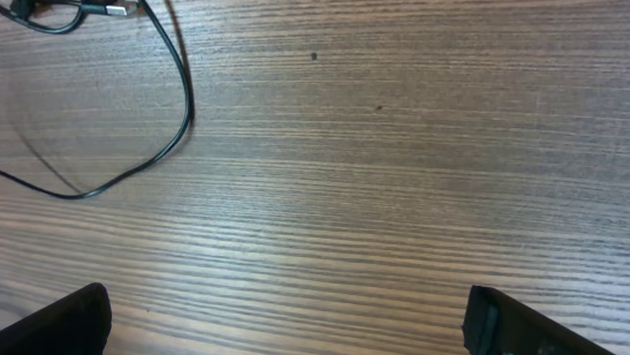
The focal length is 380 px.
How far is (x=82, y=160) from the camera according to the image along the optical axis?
0.863 feet

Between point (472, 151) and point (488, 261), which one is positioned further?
point (488, 261)

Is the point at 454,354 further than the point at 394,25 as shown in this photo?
Yes

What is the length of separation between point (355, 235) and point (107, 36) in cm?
20.0

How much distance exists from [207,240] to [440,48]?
194 mm

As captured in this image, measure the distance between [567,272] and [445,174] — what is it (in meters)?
0.091

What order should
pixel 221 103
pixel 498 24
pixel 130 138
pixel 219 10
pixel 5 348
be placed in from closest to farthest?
pixel 5 348
pixel 498 24
pixel 219 10
pixel 221 103
pixel 130 138

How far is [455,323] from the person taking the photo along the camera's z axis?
9.86 inches

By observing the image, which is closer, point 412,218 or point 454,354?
point 412,218

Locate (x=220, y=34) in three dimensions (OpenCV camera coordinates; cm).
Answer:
(-5.4, -8.3, 21.0)

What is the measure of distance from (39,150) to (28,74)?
0.057 metres

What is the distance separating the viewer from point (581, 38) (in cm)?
17.9

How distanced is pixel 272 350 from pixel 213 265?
0.084m

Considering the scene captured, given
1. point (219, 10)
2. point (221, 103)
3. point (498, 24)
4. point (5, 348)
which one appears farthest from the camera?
point (221, 103)

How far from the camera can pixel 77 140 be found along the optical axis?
25.7 centimetres

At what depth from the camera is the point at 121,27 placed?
220 mm

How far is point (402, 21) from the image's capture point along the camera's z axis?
0.624ft

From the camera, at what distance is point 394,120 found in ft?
0.687

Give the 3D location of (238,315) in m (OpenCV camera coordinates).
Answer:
(-0.059, 0.106, 0.287)

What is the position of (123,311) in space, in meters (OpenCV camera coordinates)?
(-0.164, 0.115, 0.314)

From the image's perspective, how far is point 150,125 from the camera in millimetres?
241

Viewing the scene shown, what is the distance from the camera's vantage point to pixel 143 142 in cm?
24.7

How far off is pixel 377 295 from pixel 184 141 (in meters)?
0.164
